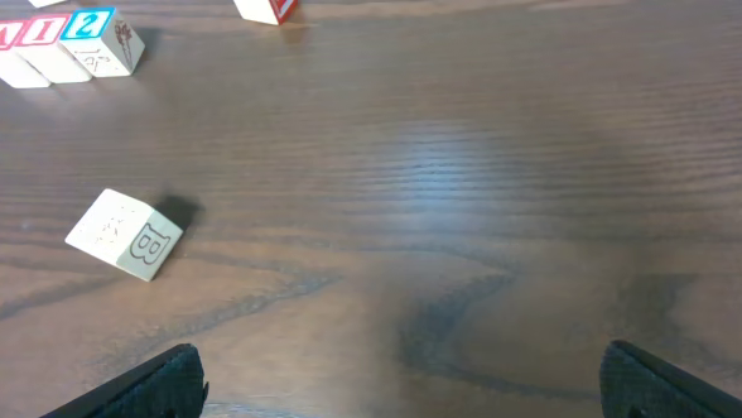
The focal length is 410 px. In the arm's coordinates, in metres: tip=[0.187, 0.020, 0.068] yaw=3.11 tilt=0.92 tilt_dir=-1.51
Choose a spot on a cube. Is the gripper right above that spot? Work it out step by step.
Cube: pixel (38, 46)
Going straight down, the gripper lands at: (418, 404)
Offset right in the picture ≈ -0.231 m
Offset up in the picture ≈ 0.202 m
Picture right, in the arm's axes = (cos(yaw), sin(yaw)) = (cos(3.11), sin(3.11)) = (-1.000, 0.032)
Picture up, in the arm's axes = (-sin(yaw), cos(yaw)) = (-0.032, -1.000)
Move = offset right × picture right + offset up × picture up = -0.231 × (-1.000, 0.032) + 0.202 × (-0.032, -1.000) = (0.225, -0.209) m
New position = tip + move = (0.187, 0.020) + (0.225, -0.209) = (0.412, -0.189) m
Distance to move = √(0.225² + (-0.209)²) = 0.307 m
Lined up (within 0.02 m)? 0.307 ≥ 0.02, so no
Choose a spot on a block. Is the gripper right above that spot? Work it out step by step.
Block: pixel (123, 232)
Going straight down, the gripper lands at: (418, 404)
Offset right in the picture ≈ -0.131 m
Offset up in the picture ≈ 0.069 m
Picture right, in the arm's axes = (cos(yaw), sin(yaw)) = (cos(3.11), sin(3.11)) = (-1.000, 0.032)
Picture up, in the arm's axes = (-sin(yaw), cos(yaw)) = (-0.032, -1.000)
Move = offset right × picture right + offset up × picture up = -0.131 × (-1.000, 0.032) + 0.069 × (-0.032, -1.000) = (0.129, -0.073) m
New position = tip + move = (0.187, 0.020) + (0.129, -0.073) = (0.316, -0.053) m
Distance to move = √(0.129² + (-0.073)²) = 0.148 m
Lined up (within 0.02 m)? 0.148 ≥ 0.02, so no
